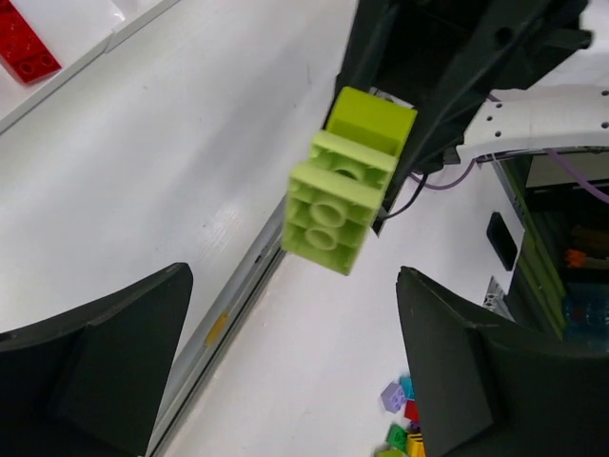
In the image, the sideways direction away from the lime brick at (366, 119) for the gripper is left.
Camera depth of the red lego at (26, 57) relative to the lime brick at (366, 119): farther.
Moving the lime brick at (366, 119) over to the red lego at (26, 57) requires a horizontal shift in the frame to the left.
